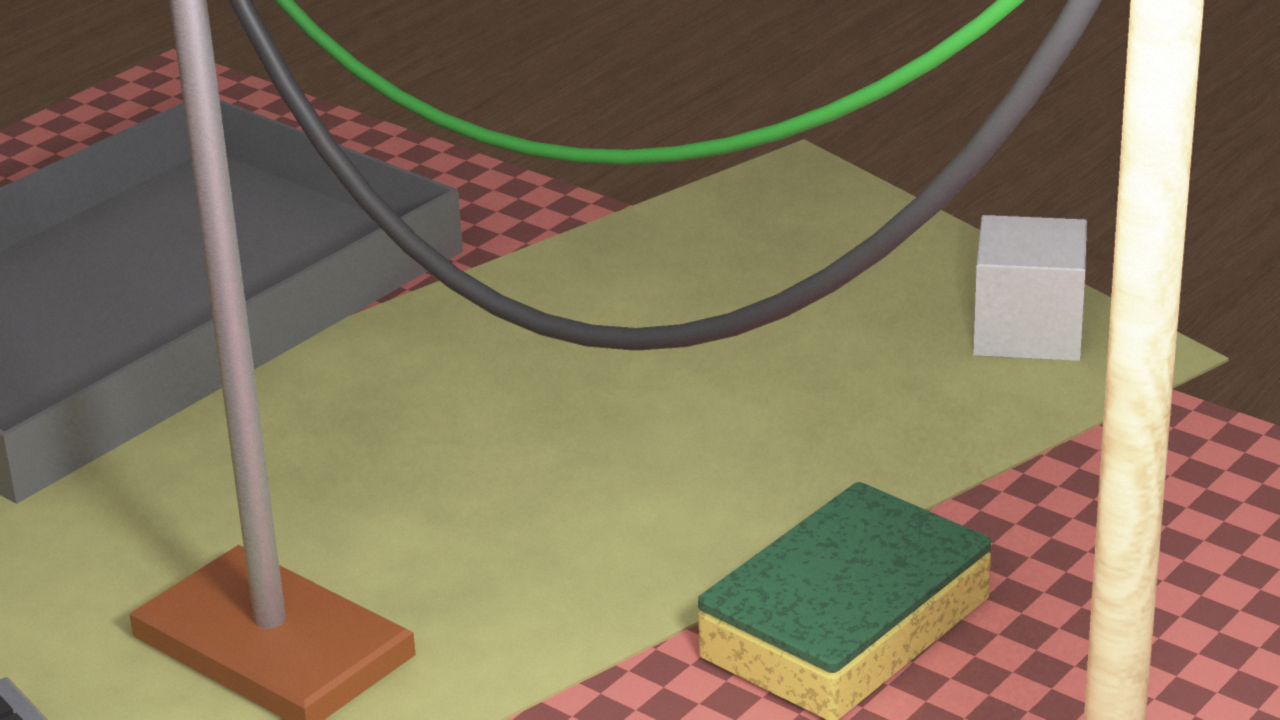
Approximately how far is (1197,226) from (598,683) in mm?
1827

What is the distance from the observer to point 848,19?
3.21 metres

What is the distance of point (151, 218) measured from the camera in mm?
1363

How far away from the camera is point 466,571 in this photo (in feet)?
3.59

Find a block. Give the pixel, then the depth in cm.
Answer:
(1030,288), 120.2 cm

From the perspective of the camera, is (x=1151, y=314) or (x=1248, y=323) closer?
(x=1151, y=314)

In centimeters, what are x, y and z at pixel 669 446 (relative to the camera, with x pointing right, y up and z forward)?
(1.3, -3.8, 116.9)

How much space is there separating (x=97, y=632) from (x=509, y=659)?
168 millimetres

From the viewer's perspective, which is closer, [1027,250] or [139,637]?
[139,637]

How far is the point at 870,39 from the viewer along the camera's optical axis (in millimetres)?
3161

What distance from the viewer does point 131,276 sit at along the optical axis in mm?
1312

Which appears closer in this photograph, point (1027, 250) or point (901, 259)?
point (1027, 250)

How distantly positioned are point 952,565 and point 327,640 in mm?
244

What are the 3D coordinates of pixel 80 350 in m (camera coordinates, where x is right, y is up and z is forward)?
(-0.263, 0.004, 1.252)

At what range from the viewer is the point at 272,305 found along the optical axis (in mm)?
1233

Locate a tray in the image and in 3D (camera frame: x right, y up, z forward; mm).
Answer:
(145, 282), at (-242, 38, 1306)

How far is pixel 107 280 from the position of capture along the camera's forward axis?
4.295ft

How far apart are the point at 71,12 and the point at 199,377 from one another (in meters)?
2.21

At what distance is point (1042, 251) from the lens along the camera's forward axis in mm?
1209
